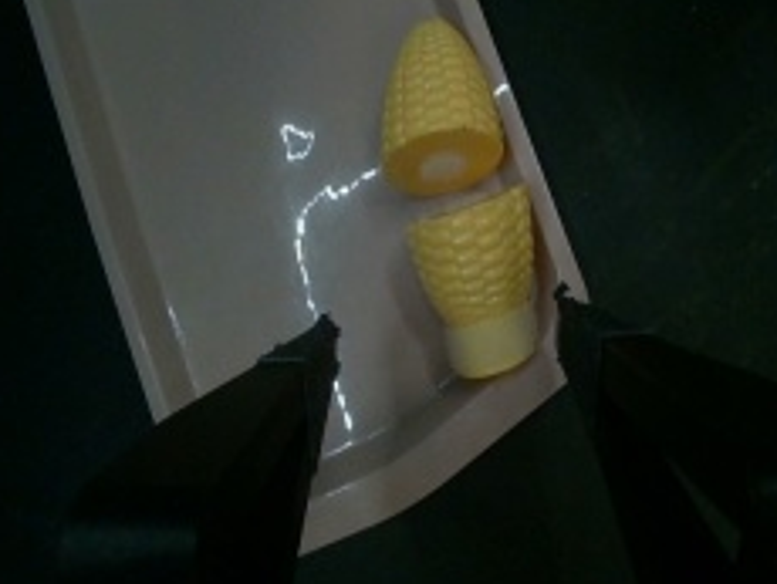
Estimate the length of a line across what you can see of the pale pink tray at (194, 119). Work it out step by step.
Actual size ≈ 15.3 cm
Edge pixels: (93, 222), (502, 72)
Apparent size = √((502 − 93)² + (222 − 72)²) = 436 px
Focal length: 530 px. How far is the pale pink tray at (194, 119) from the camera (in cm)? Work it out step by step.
Depth = focal length × actual size / apparent size = 530 × 15.3 / 436 = 18.6 cm
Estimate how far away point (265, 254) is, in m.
0.19
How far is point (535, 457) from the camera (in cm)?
17.9
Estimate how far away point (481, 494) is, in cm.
18.1
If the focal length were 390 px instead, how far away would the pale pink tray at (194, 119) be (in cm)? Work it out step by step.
Depth = focal length × actual size / apparent size = 390 × 15.3 / 436 = 13.7 cm
